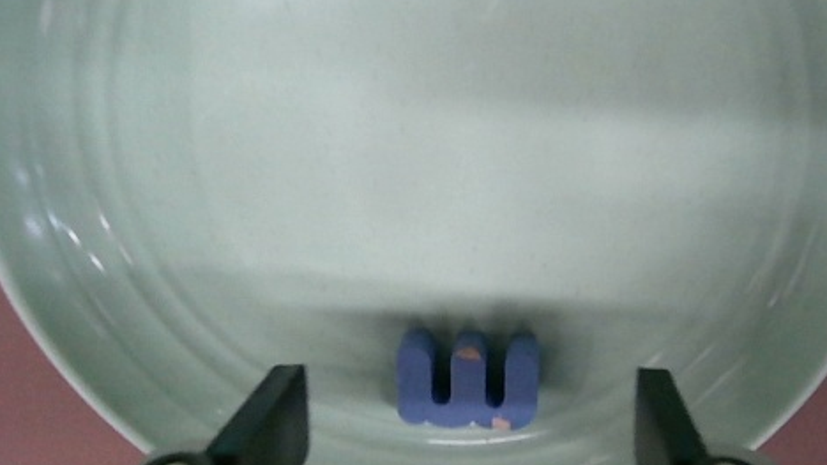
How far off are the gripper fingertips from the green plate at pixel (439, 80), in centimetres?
8 cm
